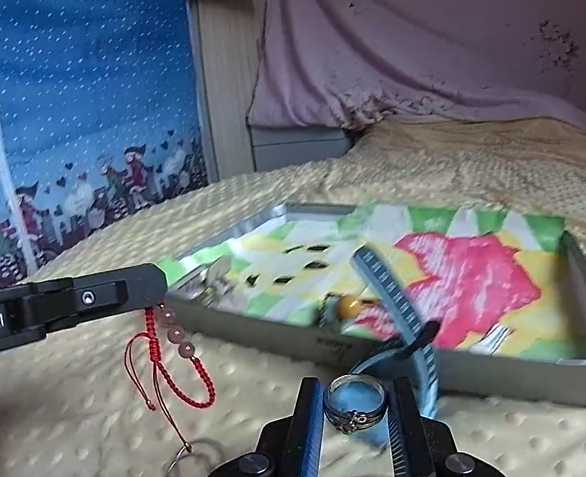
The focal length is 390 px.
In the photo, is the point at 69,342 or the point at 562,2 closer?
the point at 69,342

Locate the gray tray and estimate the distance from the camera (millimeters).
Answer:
(506, 376), 174 millimeters

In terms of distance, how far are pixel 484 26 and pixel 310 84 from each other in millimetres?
777

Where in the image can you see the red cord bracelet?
(170, 362)

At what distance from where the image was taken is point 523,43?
4.090 ft

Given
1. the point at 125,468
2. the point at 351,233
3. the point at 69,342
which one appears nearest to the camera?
the point at 125,468

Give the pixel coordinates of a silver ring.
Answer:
(353,402)

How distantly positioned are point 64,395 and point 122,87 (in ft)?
3.338

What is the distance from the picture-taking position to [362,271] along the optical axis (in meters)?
0.174

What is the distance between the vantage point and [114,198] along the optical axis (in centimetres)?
102.3

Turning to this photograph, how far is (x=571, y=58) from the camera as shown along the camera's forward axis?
1.153m

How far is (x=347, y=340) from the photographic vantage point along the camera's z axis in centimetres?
21.1

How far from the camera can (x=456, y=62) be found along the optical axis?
1.342 meters

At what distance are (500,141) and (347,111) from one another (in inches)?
22.52

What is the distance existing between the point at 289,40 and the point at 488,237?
58.05 inches

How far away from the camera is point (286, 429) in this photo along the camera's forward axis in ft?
0.287

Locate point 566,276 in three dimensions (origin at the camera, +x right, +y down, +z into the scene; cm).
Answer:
(25.2, 2.9, 29.6)

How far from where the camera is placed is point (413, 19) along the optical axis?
56.55 inches

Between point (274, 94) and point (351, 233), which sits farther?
point (274, 94)

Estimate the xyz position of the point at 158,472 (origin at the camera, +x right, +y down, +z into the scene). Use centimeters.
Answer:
(-7.7, 12.1, 17.3)
